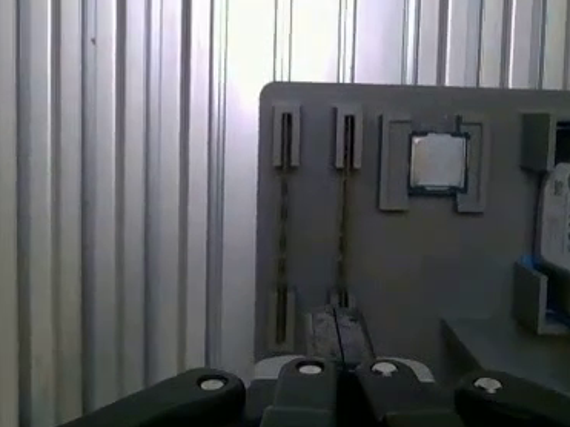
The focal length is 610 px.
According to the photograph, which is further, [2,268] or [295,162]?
[2,268]

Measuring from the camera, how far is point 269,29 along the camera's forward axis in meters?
0.358

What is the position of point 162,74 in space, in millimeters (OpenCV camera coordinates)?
(-74, -84, 361)

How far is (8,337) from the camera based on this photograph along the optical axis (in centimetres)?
38.5

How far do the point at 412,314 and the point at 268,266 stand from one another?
9.4 centimetres

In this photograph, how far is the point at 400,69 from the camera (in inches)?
14.25

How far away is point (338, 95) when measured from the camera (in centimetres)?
35.7

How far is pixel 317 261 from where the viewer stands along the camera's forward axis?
1.218 feet

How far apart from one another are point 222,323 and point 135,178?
104mm

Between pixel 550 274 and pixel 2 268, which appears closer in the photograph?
pixel 550 274

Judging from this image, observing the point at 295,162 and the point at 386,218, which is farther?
the point at 386,218

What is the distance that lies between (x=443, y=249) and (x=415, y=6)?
14.8cm

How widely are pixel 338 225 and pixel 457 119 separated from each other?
0.311ft

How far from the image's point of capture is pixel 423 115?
0.357 m

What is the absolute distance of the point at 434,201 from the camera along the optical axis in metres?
0.368

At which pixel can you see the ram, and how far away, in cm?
[340,232], 36.8 cm

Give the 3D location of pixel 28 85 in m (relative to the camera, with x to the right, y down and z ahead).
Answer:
(-0.156, -0.078, 0.363)

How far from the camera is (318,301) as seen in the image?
1.220 ft
